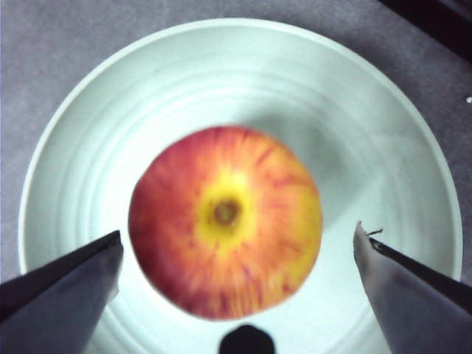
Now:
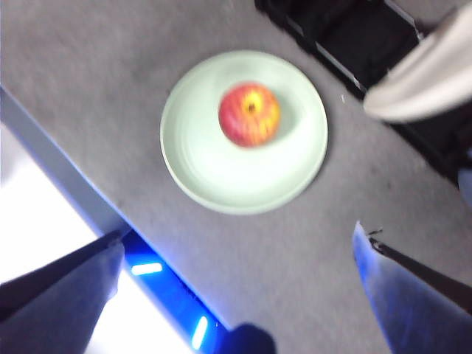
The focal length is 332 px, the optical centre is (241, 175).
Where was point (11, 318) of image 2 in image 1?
on the gripper
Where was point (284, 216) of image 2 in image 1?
out of view
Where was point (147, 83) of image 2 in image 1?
out of view
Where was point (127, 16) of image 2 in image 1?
out of view
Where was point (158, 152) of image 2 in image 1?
hidden
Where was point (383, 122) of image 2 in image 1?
out of view
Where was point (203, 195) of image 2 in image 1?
out of view
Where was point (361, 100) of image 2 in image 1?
out of view
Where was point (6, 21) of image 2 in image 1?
out of view
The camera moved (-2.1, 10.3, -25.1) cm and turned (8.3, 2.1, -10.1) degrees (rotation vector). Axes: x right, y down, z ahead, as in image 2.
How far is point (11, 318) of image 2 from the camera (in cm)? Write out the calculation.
Same point in image 1: it moves with the camera, so can't triangulate
Depth by eye ≈ 5.4 cm
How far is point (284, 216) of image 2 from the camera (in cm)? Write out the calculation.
Same point in image 1: out of view, so can't triangulate
Depth by eye ≈ 40.5 cm
